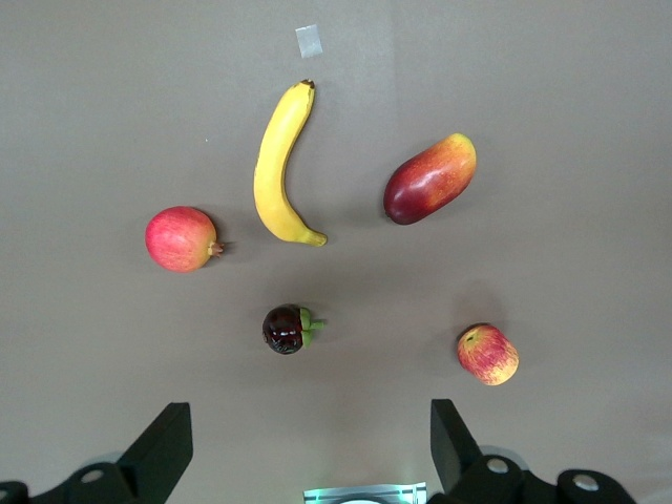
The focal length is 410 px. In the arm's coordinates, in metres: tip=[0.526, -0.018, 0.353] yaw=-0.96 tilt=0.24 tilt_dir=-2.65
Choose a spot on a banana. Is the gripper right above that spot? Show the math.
Banana: at (279, 167)
Going straight down, the gripper lands at: (338, 213)
Offset right in the image: about -0.065 m
Offset up in the image: about 0.060 m
Image right, in the arm's axes = (cos(yaw), sin(yaw)) = (cos(-0.96), sin(-0.96)) = (0.574, -0.819)
Image up, in the arm's axes = (-sin(yaw), cos(yaw)) = (0.819, 0.574)
Move = offset right * image right + offset up * image up = -0.065 * (0.574, -0.819) + 0.060 * (0.819, 0.574) = (0.012, 0.088) m
Target = tip + move = (0.526, -0.018) + (0.012, 0.088) = (0.538, 0.070) m
Length of the move = sqrt(0.012^2 + 0.088^2) = 0.089 m
Lined up (within 0.02 m)? 0.089 >= 0.02, so no
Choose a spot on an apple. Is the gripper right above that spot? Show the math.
Apple: at (487, 353)
Going straight down, the gripper lands at: (338, 213)
Offset right in the image: about 0.180 m
Offset up in the image: about -0.163 m
Image right, in the arm's axes = (cos(yaw), sin(yaw)) = (cos(-0.96), sin(-0.96)) = (0.574, -0.819)
Image up, in the arm's axes = (-sin(yaw), cos(yaw)) = (0.819, 0.574)
Move = offset right * image right + offset up * image up = 0.180 * (0.574, -0.819) + (-0.163) * (0.819, 0.574) = (-0.030, -0.241) m
Target = tip + move = (0.526, -0.018) + (-0.030, -0.241) = (0.496, -0.259) m
Length of the move = sqrt((-0.030)^2 + (-0.241)^2) = 0.243 m
Lined up (within 0.02 m)? 0.243 >= 0.02, so no
